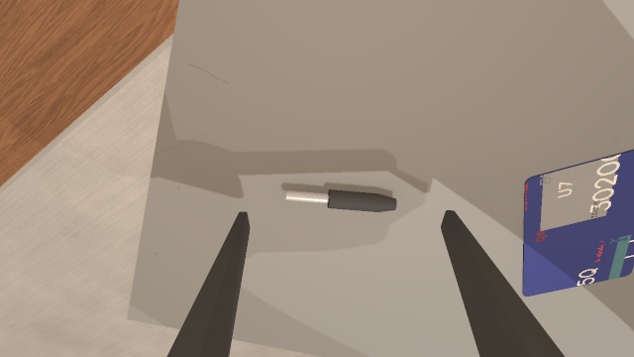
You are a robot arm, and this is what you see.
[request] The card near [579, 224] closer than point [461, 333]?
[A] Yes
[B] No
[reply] [A]
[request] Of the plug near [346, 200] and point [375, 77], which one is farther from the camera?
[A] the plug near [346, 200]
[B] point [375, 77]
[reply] [A]
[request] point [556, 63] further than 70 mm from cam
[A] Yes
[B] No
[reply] [A]
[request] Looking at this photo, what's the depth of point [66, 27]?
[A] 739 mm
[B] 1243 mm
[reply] [A]
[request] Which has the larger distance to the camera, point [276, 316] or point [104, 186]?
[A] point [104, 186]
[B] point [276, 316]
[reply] [B]
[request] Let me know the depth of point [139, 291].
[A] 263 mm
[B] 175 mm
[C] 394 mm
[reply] [B]
